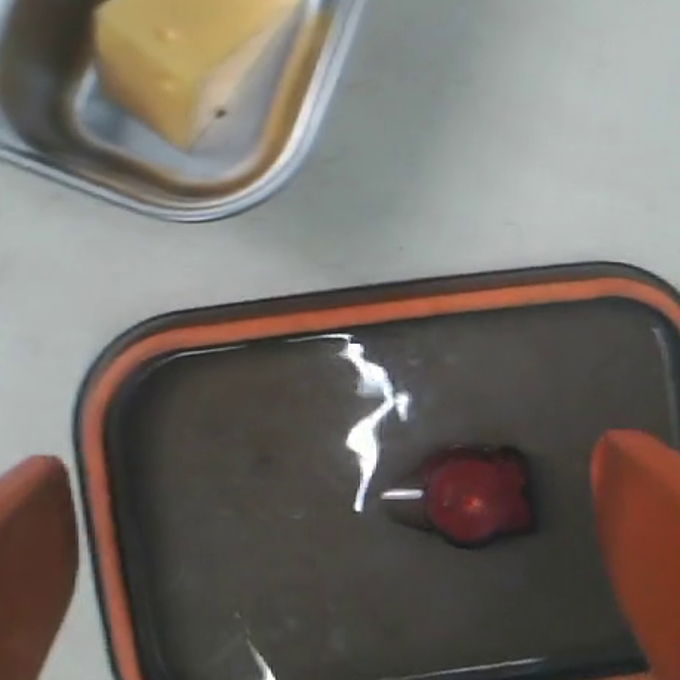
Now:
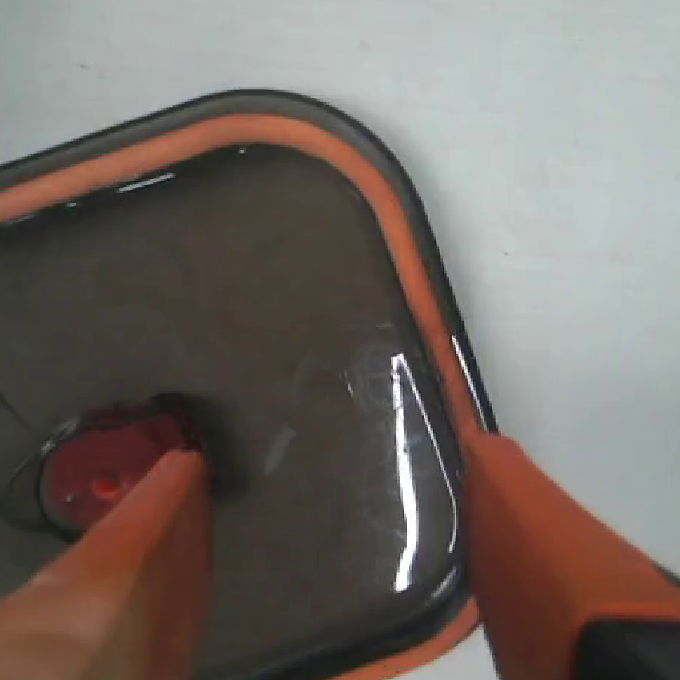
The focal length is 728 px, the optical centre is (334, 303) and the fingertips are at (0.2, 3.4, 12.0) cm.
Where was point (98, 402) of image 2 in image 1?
[462, 444]
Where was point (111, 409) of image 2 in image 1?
[472, 451]
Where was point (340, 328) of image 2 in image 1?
[636, 427]
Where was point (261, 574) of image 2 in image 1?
[537, 593]
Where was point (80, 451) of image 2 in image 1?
[458, 472]
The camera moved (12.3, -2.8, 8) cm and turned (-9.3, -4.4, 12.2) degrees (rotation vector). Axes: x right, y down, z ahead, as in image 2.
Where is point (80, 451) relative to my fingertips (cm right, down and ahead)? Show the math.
Match in image 1: (458, 472)
Lens distortion: small
With the camera's turn undone = (458, 472) rotated by (9.3, 4.4, -12.2) degrees = (533, 318)
Shift in x = 533 − 80 = 453 px
Pixels from centre = 533 − 334 = 199 px
Depth = (focal length × move right − pixels from centre × move ahead) ÷ shift = (728 × 12.3 − 199 × 8) ÷ 453 = (8954.4 − 1592) ÷ 453 = 7362.4 ÷ 453 = 16.3 cm
Right of the camera = (x − centre x) × depth ÷ focal length = (80 − 334) × 16.3 ÷ 728 = -5.7 cm
Down from the camera = (y − centre y) × depth ÷ focal length = (451 − 303) × 16.3 ÷ 728 = 3.3 cm
Offset = (right, down, depth) − fingertips = (-5.7, 3.3, 16.3) − (0.2, 3.4, 12.0) = (-5.9, -0.1, 4.3) cm
Would the fingertips close on that exact spot? no
